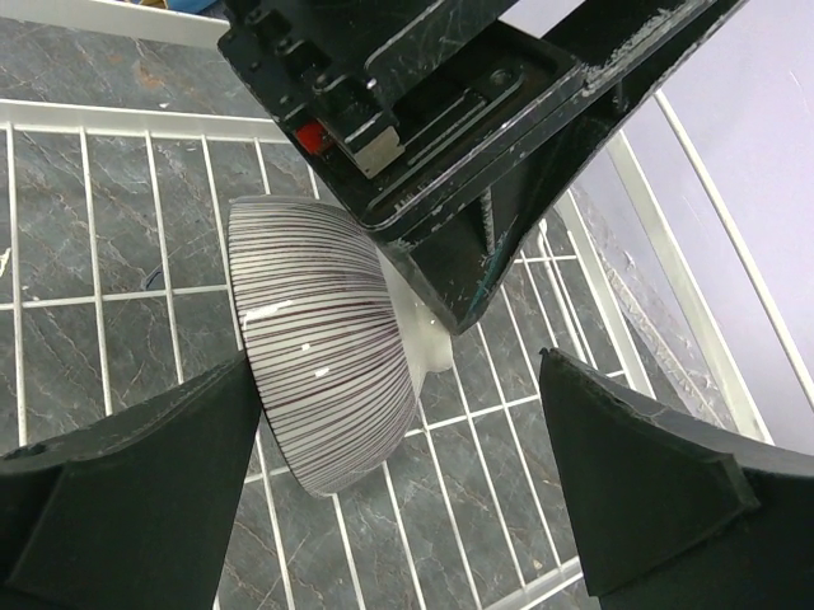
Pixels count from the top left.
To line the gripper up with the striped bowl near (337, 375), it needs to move 1.7 cm to the left.
